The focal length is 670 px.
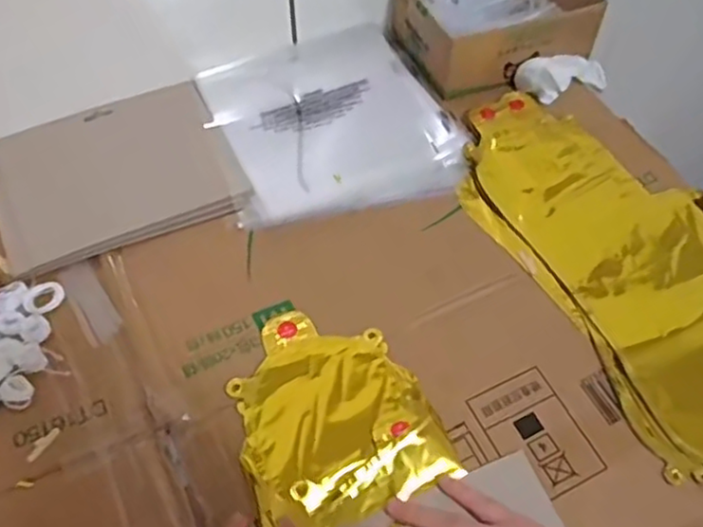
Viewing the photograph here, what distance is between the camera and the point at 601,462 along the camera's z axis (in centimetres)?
47.0

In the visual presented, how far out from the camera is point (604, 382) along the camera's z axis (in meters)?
0.502

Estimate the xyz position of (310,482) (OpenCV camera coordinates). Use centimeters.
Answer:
(-2.7, 15.0, 44.8)

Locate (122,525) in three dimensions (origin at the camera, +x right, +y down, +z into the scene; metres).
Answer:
(-0.151, 0.174, 0.440)

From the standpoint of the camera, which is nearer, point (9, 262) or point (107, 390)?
point (107, 390)

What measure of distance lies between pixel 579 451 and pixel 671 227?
0.758ft

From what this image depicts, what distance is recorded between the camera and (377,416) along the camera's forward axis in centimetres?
48.0

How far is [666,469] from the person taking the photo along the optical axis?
1.530 ft

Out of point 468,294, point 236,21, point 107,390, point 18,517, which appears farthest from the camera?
point 236,21

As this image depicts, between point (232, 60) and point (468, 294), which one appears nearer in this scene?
point (468, 294)

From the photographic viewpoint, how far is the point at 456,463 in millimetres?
464

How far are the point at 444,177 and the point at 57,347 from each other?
348mm

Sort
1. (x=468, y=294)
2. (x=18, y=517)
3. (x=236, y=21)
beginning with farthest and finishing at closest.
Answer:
(x=236, y=21) > (x=468, y=294) > (x=18, y=517)

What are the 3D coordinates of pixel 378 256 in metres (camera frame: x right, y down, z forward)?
(0.023, -0.005, 0.557)

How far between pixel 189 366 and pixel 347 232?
170 millimetres

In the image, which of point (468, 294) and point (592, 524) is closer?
point (592, 524)

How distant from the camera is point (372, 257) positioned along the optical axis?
55.6 cm

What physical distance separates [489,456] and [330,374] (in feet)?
0.426

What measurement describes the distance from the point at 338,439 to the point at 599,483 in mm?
188

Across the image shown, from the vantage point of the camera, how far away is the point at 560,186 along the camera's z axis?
0.614m

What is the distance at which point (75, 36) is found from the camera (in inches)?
24.80

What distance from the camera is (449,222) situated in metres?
0.586

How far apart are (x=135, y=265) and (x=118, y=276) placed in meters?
0.016
